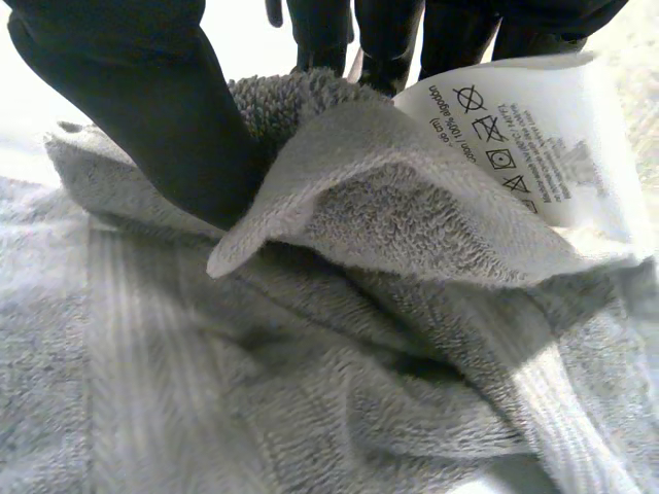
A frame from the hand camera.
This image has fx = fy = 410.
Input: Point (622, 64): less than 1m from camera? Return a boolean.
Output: true
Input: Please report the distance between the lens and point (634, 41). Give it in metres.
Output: Around 0.576m.
